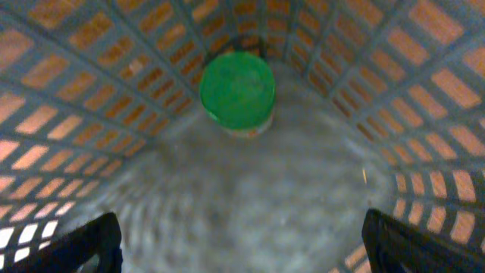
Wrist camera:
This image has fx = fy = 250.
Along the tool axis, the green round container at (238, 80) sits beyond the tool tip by 14 centimetres.
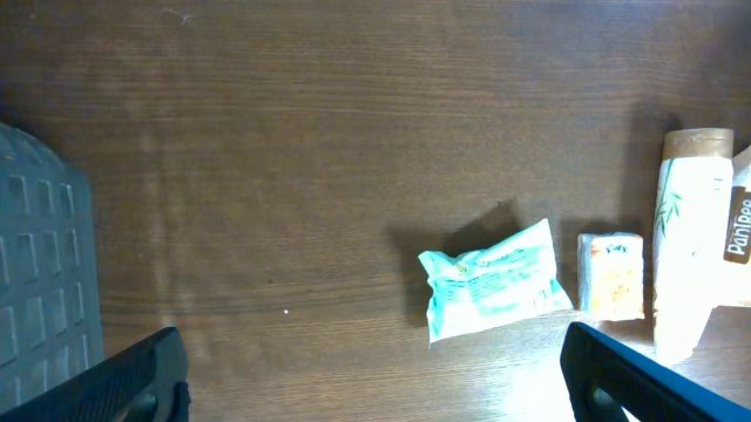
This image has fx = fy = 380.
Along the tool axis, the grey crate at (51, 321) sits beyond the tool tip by 11 centimetres.
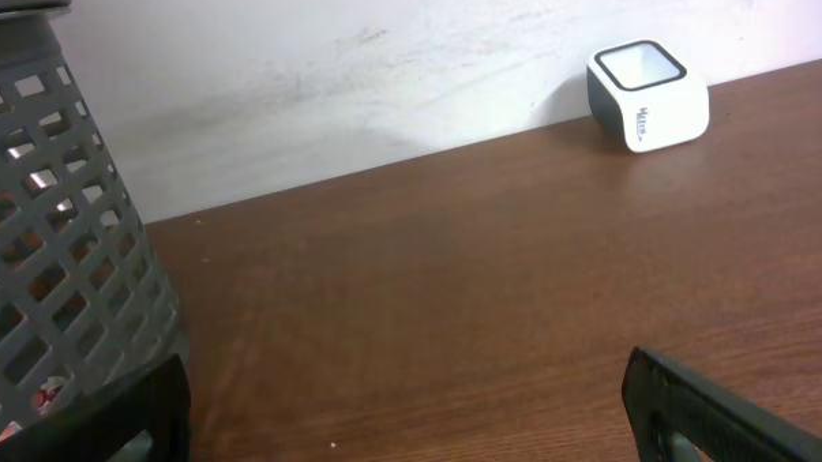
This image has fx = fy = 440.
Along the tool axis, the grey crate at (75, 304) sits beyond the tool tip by 15 centimetres.
